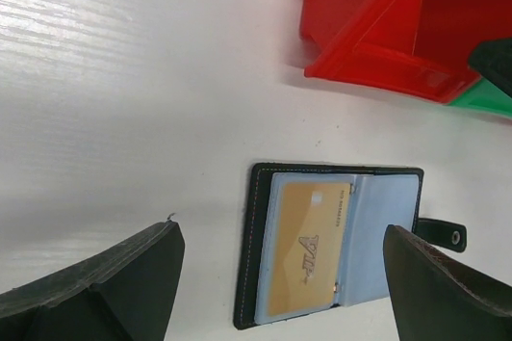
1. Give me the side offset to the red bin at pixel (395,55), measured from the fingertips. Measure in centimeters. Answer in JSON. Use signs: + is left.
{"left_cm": -5.8}
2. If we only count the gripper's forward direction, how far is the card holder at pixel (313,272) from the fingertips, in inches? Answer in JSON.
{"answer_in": 1.9}
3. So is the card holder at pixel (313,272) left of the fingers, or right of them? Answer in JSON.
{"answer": "right"}
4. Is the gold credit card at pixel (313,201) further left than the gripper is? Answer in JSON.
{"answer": false}
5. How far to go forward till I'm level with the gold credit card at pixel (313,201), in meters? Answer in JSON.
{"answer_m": 0.077}
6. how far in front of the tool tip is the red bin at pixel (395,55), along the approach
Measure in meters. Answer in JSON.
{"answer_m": 0.115}
